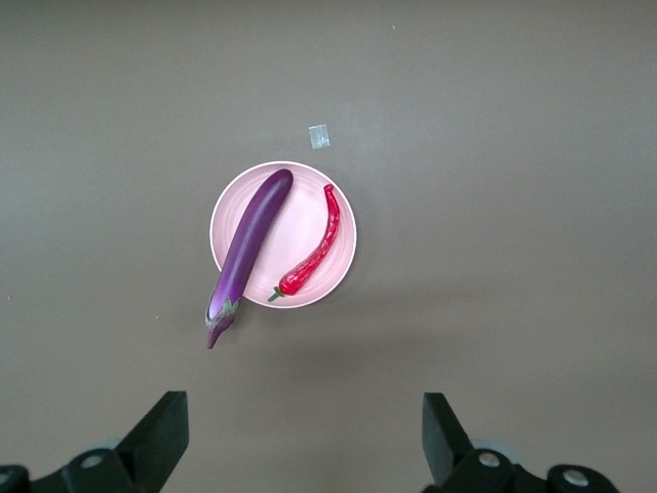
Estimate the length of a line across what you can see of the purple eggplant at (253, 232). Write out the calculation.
Physical size ≈ 23.5 cm
Edges: (208, 336), (280, 170)
Size in pixels = √((280 - 208)² + (336 - 170)²) = 181 px
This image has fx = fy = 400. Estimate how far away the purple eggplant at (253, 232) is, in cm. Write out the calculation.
Distance from the camera = focal length · physical size / size in pixels = 400 · 23.5 / 181 = 51.9 cm
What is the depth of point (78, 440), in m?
0.603
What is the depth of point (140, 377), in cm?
58.8
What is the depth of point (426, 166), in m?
0.541
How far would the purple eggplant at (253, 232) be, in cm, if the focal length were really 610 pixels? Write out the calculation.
Distance from the camera = focal length · physical size / size in pixels = 610 · 23.5 / 181 = 79.2 cm
